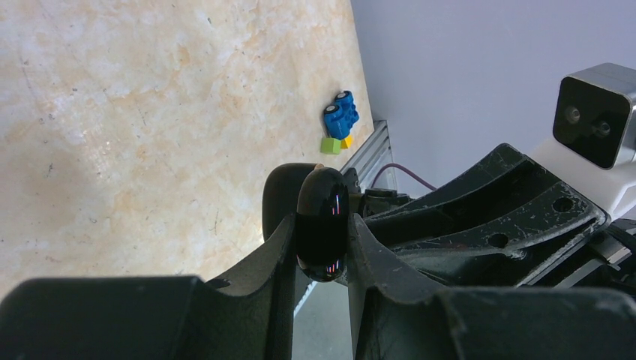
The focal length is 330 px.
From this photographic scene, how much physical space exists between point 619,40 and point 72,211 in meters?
0.783

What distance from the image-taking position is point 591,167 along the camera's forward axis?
171mm

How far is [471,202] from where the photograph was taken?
18.3 centimetres

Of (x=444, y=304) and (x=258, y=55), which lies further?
(x=258, y=55)

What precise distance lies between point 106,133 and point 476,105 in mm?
671

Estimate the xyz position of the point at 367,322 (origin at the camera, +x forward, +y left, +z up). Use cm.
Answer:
(7.6, -1.0, -3.3)

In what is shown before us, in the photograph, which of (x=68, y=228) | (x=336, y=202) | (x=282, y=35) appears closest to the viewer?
(x=336, y=202)

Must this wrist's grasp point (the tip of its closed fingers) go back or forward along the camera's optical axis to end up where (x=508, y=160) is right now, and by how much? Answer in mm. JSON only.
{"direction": "forward", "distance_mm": 33}

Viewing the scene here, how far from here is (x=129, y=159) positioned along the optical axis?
0.296 metres

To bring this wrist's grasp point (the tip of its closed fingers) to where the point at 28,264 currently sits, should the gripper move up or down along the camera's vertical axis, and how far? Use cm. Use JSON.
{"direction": "down", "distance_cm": 4.3}

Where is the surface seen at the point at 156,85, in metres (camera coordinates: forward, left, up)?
(0.314, 0.163, 0.093)

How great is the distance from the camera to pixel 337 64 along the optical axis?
0.609 meters

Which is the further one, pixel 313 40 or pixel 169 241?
pixel 313 40

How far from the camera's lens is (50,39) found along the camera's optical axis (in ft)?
0.797

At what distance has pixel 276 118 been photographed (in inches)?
18.46

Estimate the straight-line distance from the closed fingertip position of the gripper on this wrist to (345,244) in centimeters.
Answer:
1.6

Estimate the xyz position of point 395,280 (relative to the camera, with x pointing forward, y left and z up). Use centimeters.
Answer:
(7.7, -1.7, -2.4)

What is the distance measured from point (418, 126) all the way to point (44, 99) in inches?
27.54

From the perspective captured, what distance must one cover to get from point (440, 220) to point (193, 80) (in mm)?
296

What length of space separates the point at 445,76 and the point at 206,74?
20.47 inches

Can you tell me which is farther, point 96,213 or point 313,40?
point 313,40

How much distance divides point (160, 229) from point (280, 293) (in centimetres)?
28.8

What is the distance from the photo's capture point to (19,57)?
0.229 meters

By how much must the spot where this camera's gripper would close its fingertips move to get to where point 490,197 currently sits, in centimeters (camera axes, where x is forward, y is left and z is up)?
(3.5, -9.6, 0.9)

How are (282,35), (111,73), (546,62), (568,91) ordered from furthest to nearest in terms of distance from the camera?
(546,62) > (282,35) > (111,73) > (568,91)

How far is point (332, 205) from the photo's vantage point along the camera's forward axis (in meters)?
0.136

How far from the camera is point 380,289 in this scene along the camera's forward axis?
67mm
